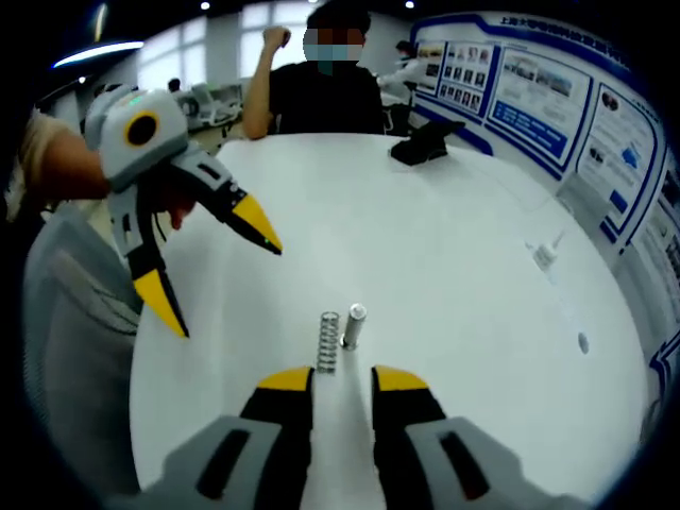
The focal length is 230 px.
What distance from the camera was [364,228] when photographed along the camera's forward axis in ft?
0.934

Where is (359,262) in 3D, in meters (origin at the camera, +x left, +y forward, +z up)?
(-0.017, 0.245, -0.001)

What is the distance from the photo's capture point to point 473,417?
137mm

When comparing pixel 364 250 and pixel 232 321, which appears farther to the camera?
pixel 364 250

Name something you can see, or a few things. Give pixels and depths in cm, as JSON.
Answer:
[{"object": "spring", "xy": [327, 340], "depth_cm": 17.9}, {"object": "pin", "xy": [353, 326], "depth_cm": 14.8}, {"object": "person", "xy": [324, 80], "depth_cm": 48.2}]

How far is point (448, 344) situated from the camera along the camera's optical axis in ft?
0.612

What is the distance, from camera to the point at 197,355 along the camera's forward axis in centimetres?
15.5

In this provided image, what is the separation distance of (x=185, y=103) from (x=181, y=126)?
4.399 metres

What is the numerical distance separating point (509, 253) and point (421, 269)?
183 mm

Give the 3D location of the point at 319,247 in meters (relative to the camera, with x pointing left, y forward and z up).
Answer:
(0.028, 0.256, 0.017)

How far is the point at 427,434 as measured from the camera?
4.4 centimetres

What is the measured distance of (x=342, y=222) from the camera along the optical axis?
0.288 m

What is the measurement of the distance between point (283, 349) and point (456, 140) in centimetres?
335.1

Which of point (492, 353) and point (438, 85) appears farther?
point (438, 85)

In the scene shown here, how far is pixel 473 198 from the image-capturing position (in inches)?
15.24

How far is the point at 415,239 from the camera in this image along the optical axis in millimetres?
280

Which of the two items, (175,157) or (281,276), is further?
(281,276)

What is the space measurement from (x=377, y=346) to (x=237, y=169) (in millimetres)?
402
